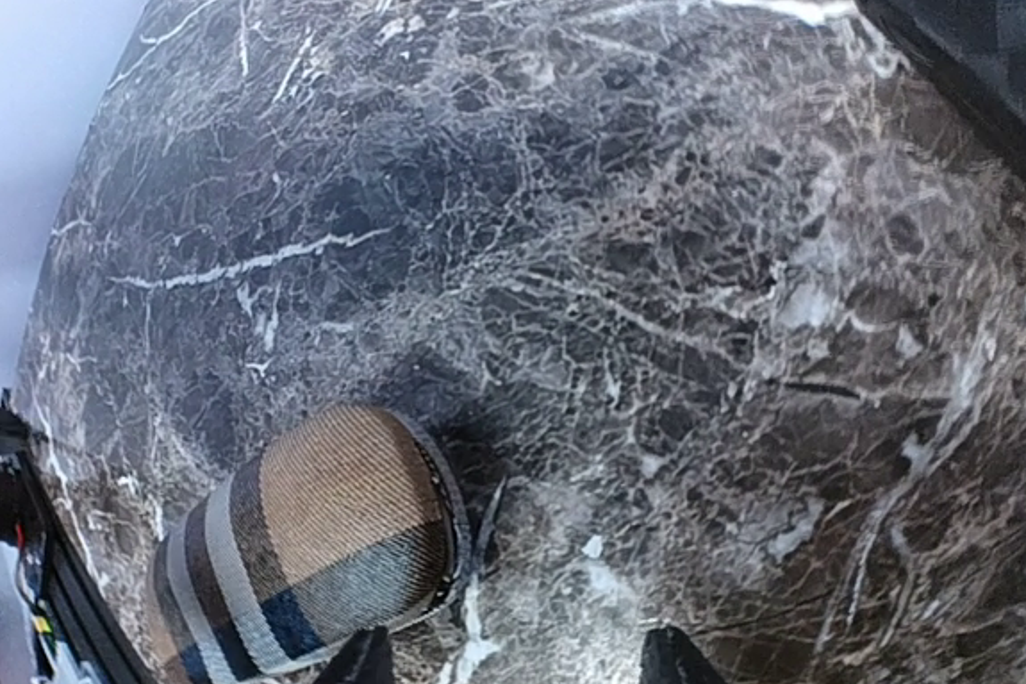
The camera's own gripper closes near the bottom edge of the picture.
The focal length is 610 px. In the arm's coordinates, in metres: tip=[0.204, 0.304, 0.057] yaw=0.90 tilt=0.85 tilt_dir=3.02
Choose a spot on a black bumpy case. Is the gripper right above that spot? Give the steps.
Black bumpy case: at (996, 25)
Where the gripper would land: (625, 611)
Gap right in the picture ≈ 0.101 m
Gap up in the picture ≈ 0.109 m
Picture right, in the arm's axes = (cos(yaw), sin(yaw)) = (cos(0.90), sin(0.90)) = (0.622, 0.783)
Picture up, in the arm's axes = (-sin(yaw), cos(yaw)) = (-0.783, 0.622)
Move = gap right × picture right + gap up × picture up = 0.101 × (0.622, 0.783) + 0.109 × (-0.783, 0.622) = (-0.023, 0.147) m
Target = tip + move = (0.204, 0.304) + (-0.023, 0.147) = (0.181, 0.451) m
Length of the move = √((-0.023)² + 0.147²) = 0.149 m
Lined up (within 0.02 m)? 0.149 ≥ 0.02, so no
